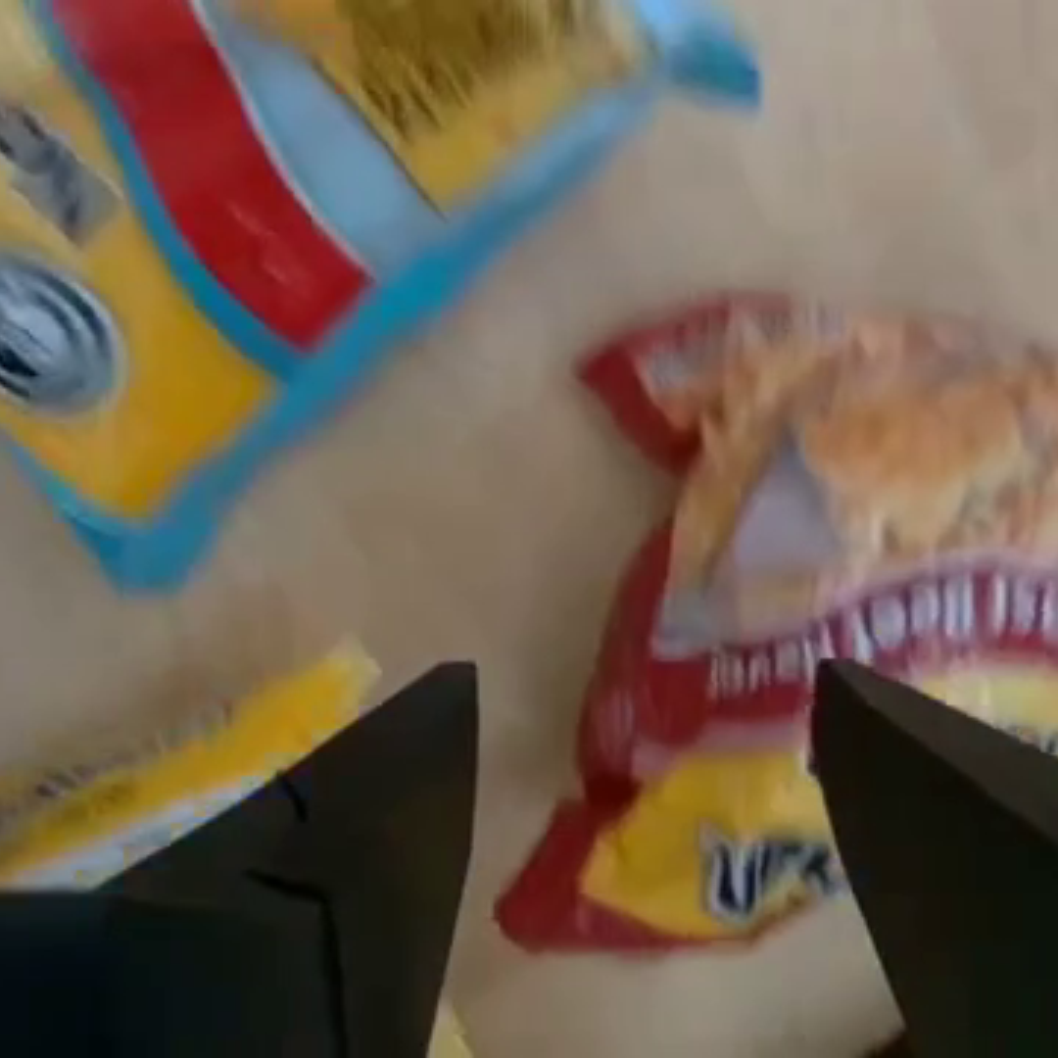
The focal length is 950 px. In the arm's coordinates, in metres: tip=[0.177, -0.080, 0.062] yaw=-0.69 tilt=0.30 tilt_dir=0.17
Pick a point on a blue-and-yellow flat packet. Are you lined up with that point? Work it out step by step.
Blue-and-yellow flat packet: at (168, 268)
Where the gripper would land: (530, 581)
Offset right in the image ≈ -0.056 m
Offset up in the image ≈ 0.051 m
Image right, in the arm's axes = (cos(yaw), sin(yaw)) = (cos(-0.69), sin(-0.69)) = (0.771, -0.637)
Image up, in the arm's axes = (-sin(yaw), cos(yaw)) = (0.637, 0.771)
Move = offset right × image right + offset up × image up = -0.056 × (0.771, -0.637) + 0.051 × (0.637, 0.771) = (-0.011, 0.075) m
Target = tip + move = (0.177, -0.080) + (-0.011, 0.075) = (0.166, -0.005) m
Length of the move = √((-0.011)² + 0.075²) = 0.076 m
Lined up (within 0.02 m)? 0.076 ≥ 0.02, so no
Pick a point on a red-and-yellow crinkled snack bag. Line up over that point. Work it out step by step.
Red-and-yellow crinkled snack bag: at (900, 592)
Where the gripper would land: (530, 581)
Offset right in the image ≈ 0.051 m
Offset up in the image ≈ 0.004 m
Image right, in the arm's axes = (cos(yaw), sin(yaw)) = (cos(-0.69), sin(-0.69)) = (0.771, -0.637)
Image up, in the arm's axes = (-sin(yaw), cos(yaw)) = (0.637, 0.771)
Move = offset right × image right + offset up × image up = 0.051 × (0.771, -0.637) + 0.004 × (0.637, 0.771) = (0.042, -0.029) m
Target = tip + move = (0.177, -0.080) + (0.042, -0.029) = (0.219, -0.109) m
Length of the move = √(0.042² + (-0.029)²) = 0.051 m
Lined up before moving (within 0.02 m)? 0.051 ≥ 0.02, so no
